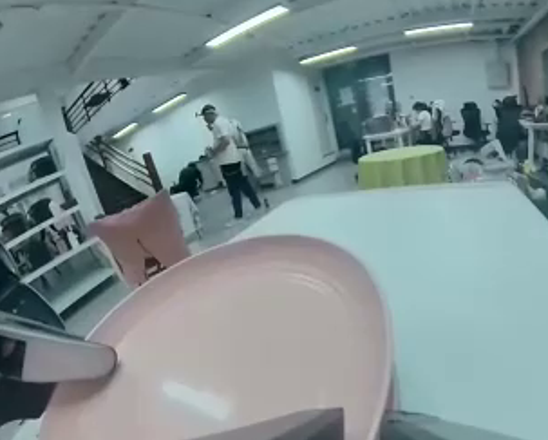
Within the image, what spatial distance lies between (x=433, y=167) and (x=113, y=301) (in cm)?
329.5

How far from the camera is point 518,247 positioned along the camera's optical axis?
25.9cm

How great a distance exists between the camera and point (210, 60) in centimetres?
520.9

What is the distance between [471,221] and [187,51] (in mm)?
5454

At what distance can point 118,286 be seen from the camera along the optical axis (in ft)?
10.668

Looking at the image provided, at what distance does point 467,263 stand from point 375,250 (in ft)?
0.432

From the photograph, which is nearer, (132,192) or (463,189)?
(463,189)

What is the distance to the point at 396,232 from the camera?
15.93 inches

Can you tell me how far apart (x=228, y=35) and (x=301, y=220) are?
3744 millimetres

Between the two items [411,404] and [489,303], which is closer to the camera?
[411,404]

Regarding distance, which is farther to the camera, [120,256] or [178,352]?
[120,256]

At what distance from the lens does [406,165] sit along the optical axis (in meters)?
1.537

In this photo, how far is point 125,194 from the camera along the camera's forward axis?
6.994 m

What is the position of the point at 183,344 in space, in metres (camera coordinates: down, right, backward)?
(0.078, -0.062, -0.171)

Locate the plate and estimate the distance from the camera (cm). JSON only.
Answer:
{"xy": [232, 344], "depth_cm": 16.1}

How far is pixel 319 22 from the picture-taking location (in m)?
4.535

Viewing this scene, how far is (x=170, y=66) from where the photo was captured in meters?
4.678

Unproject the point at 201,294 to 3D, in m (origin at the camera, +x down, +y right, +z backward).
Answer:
(0.052, -0.054, -0.198)
